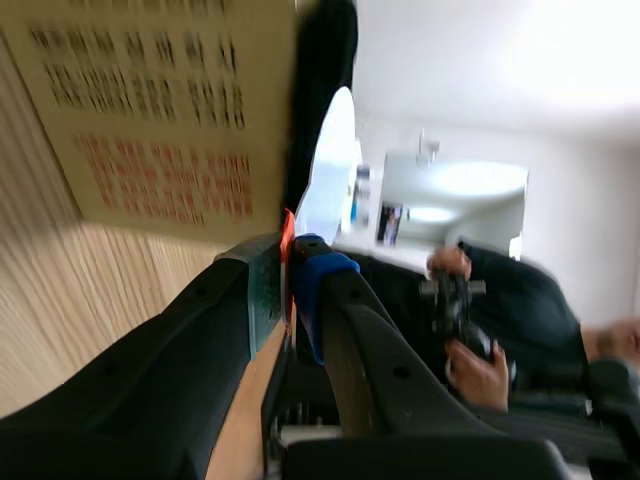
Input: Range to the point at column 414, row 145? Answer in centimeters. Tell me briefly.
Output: Along the camera's viewing axis, the point at column 414, row 145 is 240 cm out.
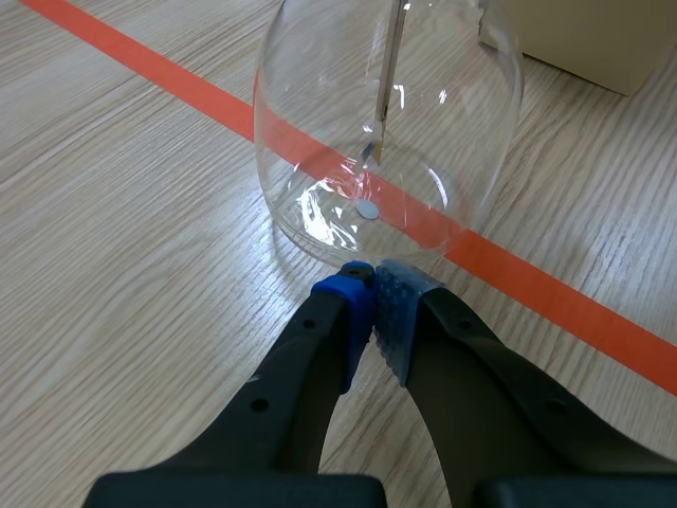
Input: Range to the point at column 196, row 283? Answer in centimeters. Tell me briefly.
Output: Along the camera's viewing axis, the point at column 196, row 283 is 17 cm out.
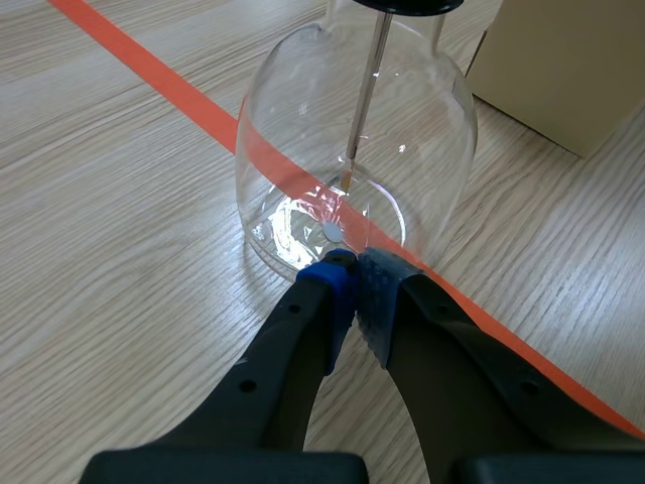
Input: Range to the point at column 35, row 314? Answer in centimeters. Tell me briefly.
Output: Along the camera's viewing axis, the point at column 35, row 314 is 16 cm out.
